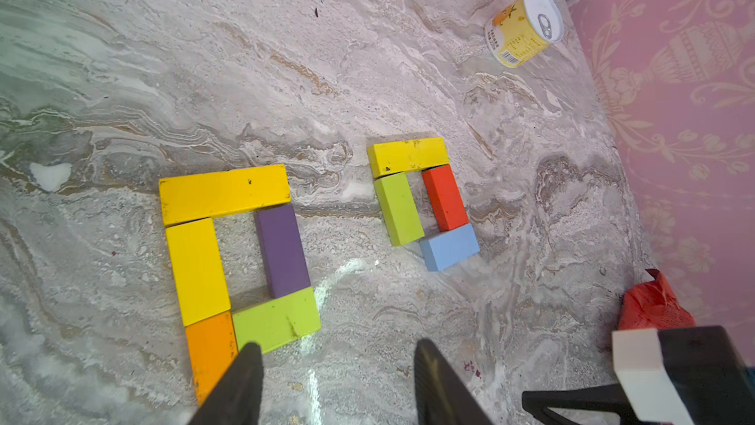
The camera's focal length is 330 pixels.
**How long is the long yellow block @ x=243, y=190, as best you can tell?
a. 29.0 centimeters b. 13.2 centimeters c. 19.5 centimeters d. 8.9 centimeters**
d

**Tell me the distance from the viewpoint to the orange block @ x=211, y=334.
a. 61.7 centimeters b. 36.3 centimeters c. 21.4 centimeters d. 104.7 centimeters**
c

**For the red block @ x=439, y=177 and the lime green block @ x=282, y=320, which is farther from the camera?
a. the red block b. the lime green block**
a

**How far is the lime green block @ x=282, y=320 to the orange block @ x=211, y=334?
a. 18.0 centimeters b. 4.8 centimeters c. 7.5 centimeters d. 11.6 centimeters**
b

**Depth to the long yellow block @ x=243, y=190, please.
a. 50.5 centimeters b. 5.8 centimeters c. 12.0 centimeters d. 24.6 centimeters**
d

